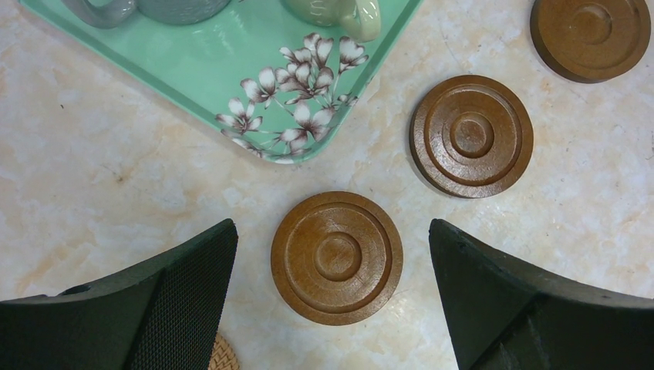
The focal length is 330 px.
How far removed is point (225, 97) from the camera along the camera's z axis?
11.21 inches

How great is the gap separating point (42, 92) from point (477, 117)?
1.228 feet

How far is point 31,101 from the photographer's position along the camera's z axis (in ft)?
0.910

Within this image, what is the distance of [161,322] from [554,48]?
0.366 m

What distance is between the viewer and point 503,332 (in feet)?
0.282

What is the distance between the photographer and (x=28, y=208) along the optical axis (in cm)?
27.1

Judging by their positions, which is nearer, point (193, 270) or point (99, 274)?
point (193, 270)

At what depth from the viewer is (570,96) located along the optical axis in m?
0.310

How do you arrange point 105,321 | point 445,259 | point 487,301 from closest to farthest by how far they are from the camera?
1. point 105,321
2. point 487,301
3. point 445,259

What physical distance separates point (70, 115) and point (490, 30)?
38.0cm

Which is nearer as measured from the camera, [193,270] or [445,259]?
[193,270]

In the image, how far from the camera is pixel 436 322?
286 millimetres

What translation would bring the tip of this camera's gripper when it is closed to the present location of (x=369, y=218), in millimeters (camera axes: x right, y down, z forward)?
(31, 9, 132)

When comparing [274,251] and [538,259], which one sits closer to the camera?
[274,251]

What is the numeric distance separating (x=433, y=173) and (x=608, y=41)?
0.696 feet

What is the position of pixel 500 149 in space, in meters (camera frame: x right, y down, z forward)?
(0.149, -0.032, 0.293)

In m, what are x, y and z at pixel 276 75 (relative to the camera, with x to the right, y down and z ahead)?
(-0.049, -0.095, 0.289)

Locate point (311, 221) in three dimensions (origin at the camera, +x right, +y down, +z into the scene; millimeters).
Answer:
(-18, 30, 276)

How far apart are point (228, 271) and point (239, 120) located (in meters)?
0.175

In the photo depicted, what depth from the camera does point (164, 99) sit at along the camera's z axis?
0.935 feet

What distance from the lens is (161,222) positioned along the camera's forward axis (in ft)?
0.909

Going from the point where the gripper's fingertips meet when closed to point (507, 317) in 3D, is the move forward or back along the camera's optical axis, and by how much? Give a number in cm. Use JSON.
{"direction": "back", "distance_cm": 6.5}

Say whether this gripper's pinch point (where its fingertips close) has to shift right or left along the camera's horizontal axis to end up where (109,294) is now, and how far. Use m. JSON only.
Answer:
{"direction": "left", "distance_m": 0.046}

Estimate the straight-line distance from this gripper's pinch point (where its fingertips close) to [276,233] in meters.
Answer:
0.133

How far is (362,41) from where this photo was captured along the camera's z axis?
0.822ft

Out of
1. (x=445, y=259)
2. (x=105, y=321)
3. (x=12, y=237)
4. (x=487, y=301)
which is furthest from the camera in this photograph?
(x=12, y=237)

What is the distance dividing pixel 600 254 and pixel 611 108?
0.138 metres
